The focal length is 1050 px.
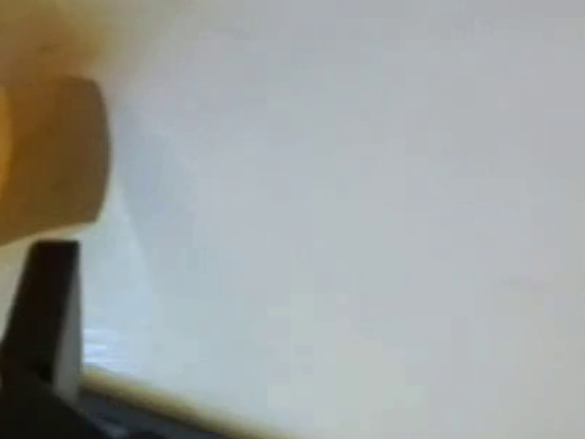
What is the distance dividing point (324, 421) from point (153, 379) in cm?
4.3

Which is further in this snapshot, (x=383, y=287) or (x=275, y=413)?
(x=275, y=413)

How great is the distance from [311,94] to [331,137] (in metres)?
0.011

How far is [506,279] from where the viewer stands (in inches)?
8.86

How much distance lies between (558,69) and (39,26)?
90mm

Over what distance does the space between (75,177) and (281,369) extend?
0.273 ft

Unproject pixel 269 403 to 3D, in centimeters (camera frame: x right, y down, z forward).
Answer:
(-0.6, 4.3, 25.3)

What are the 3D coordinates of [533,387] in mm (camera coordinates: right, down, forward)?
(54, 38, 250)

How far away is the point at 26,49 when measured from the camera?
0.180 metres

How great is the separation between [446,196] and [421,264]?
1.9cm

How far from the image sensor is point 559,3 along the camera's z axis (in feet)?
0.586

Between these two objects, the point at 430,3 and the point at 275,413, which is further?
the point at 275,413

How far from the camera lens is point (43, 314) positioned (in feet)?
0.429

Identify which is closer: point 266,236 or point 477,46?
point 477,46

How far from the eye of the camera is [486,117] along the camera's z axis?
0.638ft

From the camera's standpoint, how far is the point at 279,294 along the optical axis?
22.6 centimetres

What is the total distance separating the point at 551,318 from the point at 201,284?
2.93 inches

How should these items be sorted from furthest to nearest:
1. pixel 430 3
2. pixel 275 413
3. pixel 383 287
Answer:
pixel 275 413
pixel 383 287
pixel 430 3

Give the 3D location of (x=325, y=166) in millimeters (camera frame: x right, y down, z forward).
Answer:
(6, -10, 201)

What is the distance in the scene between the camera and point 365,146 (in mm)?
198

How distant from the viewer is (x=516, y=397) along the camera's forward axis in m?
0.253

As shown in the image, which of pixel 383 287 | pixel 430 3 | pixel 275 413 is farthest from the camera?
pixel 275 413

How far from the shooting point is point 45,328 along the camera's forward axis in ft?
0.417
